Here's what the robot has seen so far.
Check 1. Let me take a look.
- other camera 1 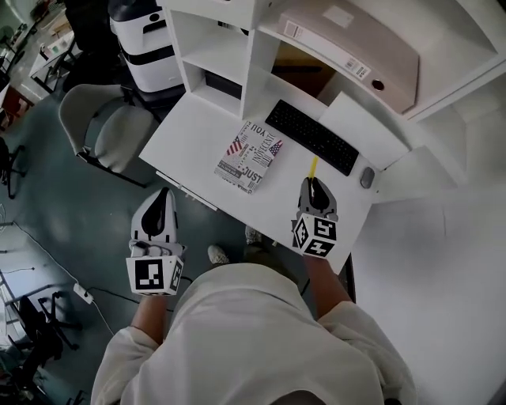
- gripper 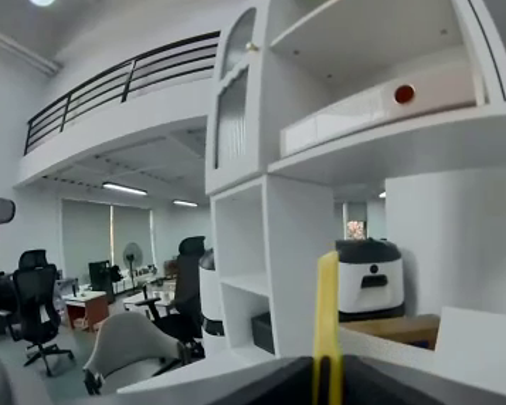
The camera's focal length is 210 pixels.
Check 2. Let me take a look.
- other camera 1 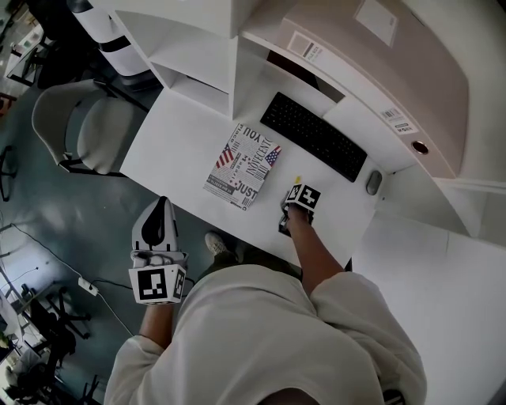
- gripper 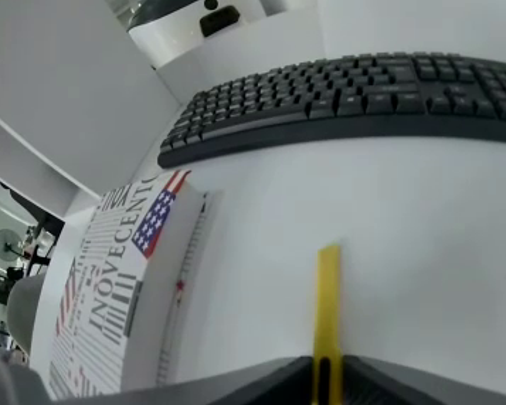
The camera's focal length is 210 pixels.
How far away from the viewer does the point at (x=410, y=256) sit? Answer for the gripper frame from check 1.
1097 millimeters, roughly.
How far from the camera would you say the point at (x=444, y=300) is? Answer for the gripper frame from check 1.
Around 672 millimeters.
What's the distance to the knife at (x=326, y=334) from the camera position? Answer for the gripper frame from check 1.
92 millimeters.
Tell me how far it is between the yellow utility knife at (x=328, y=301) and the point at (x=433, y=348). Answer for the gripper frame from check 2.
About 63 millimeters apart.
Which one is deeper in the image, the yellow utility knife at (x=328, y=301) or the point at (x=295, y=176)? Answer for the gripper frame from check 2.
The point at (x=295, y=176).
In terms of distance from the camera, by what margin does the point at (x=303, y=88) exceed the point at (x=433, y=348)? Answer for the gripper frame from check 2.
Looks like 140 millimeters.
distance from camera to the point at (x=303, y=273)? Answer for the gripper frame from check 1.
I'd say 468 millimeters.
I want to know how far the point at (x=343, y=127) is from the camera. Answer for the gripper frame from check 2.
It's roughly 164 millimeters from the lens.
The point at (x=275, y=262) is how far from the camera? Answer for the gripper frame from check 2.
137 millimeters.
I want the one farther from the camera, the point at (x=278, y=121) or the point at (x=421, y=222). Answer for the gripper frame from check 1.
The point at (x=421, y=222) is deeper.
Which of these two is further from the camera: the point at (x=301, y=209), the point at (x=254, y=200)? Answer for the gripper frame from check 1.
Looks like the point at (x=254, y=200).
